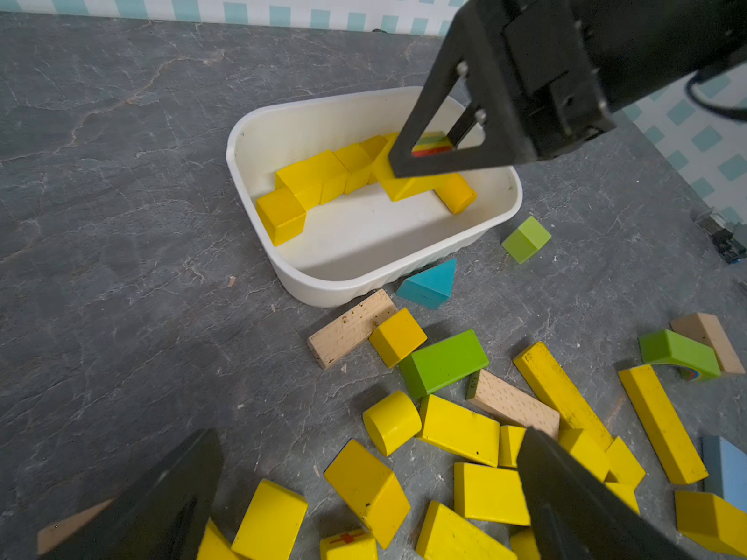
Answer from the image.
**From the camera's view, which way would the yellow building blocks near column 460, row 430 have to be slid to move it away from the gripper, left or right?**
Right.

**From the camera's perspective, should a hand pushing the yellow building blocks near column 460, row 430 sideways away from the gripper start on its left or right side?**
Left.

